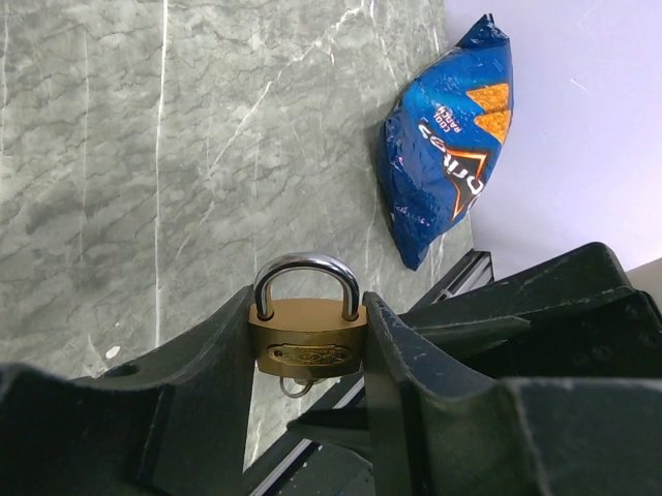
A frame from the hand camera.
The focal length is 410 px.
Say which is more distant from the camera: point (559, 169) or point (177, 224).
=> Point (559, 169).
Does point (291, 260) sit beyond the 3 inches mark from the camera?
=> Yes.
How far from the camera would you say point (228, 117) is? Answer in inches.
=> 10.9 inches.
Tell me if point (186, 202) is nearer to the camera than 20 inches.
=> Yes.
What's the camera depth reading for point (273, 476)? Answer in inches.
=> 12.8 inches.
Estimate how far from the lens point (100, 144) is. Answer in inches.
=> 8.5 inches.
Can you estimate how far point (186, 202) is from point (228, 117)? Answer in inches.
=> 2.7 inches.
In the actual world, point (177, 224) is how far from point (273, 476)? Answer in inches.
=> 8.6 inches.
